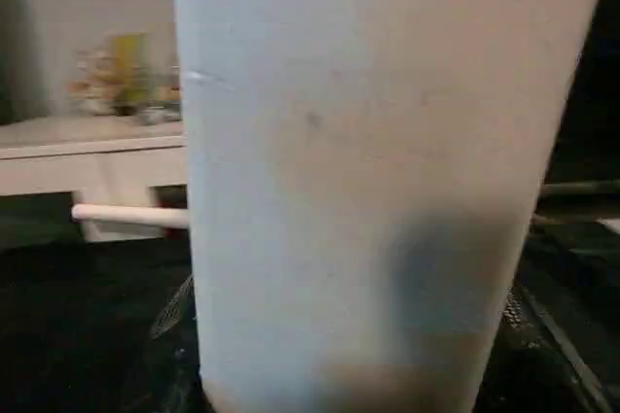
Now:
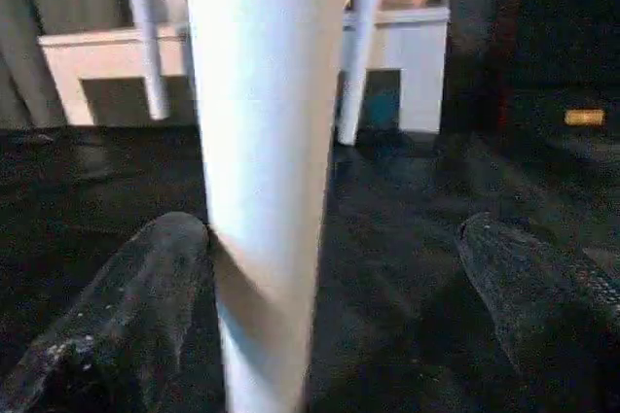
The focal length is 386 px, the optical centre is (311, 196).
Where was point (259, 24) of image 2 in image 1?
moved
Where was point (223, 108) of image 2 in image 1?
moved
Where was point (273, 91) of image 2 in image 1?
moved
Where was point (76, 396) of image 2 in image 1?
on the gripper
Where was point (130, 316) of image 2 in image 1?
on the gripper
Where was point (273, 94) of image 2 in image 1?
moved
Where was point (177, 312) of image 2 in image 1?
on the gripper
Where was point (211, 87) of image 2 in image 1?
moved
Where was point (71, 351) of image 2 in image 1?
on the gripper
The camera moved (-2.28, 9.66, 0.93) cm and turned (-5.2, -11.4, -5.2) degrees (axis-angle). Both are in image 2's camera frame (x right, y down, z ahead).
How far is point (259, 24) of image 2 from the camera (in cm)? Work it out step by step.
In image 1: it moved, so can't triangulate
Depth ≈ 7.5 cm
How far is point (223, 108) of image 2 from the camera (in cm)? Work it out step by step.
In image 1: it moved, so can't triangulate
Depth ≈ 8.6 cm
